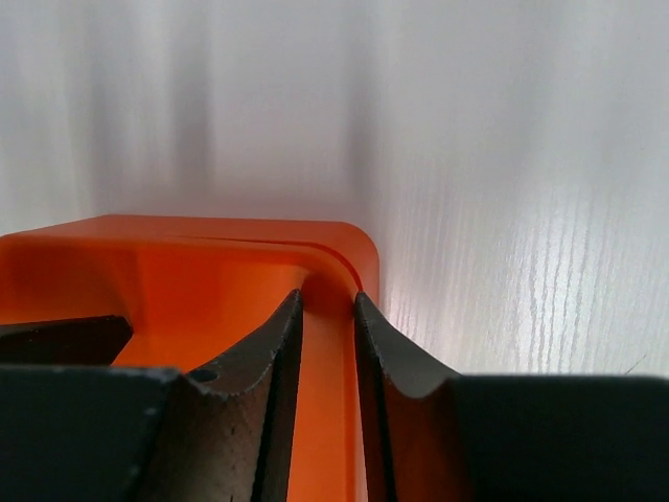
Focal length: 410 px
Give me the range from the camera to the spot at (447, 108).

7.3in

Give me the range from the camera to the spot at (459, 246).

7.9in

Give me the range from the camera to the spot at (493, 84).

7.1in

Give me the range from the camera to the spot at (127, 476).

1.2in

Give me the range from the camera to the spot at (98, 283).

6.9in

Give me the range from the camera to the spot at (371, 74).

7.5in

